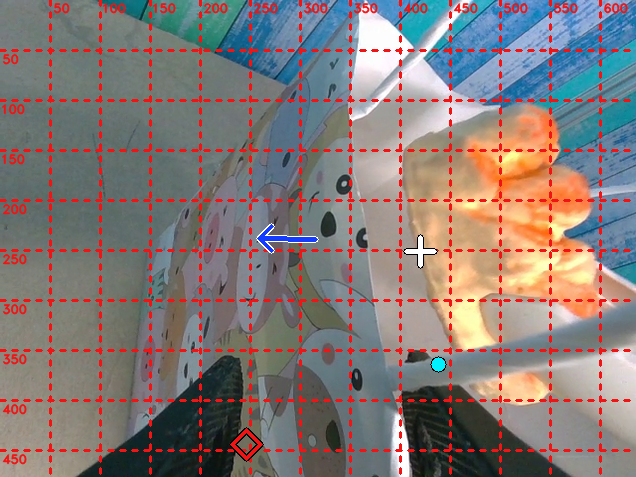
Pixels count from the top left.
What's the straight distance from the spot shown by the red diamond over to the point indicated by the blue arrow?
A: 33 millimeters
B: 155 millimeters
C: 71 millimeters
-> C
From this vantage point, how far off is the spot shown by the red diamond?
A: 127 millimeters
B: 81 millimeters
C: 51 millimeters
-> A
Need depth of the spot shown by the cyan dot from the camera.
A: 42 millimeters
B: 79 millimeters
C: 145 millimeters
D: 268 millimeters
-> B
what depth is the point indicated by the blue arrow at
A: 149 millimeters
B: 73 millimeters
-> A
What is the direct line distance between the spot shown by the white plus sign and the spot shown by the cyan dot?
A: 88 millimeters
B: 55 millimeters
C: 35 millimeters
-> B
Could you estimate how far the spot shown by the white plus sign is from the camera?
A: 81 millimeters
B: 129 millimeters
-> B
